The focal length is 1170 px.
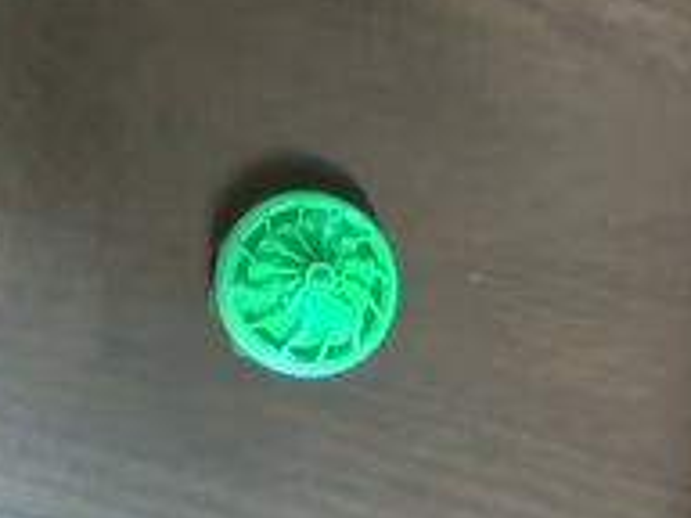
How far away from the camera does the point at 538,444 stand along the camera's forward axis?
1.227 feet

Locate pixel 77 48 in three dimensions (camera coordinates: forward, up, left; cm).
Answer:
(34.5, 6.4, 8.2)

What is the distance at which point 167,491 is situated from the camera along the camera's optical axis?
0.342 metres

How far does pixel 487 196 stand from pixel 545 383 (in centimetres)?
6.0

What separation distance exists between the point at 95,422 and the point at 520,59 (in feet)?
0.577

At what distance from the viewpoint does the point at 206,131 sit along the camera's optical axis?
1.161 ft

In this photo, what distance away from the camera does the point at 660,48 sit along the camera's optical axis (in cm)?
39.8

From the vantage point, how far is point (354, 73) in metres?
0.368

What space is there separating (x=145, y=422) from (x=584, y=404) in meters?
0.136

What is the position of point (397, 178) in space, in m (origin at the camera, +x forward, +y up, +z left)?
(0.369, 0.026, -0.015)

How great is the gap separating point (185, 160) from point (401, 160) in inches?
2.67

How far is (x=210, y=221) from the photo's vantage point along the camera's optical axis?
352 millimetres

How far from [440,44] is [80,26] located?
114 millimetres

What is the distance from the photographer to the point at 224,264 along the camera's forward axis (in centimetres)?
32.9

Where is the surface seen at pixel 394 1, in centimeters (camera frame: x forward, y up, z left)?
(37.4, 8.2, -1.5)

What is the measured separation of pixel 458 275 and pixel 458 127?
0.046 metres

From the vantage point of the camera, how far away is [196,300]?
0.348 meters

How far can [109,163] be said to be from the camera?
1.131 feet
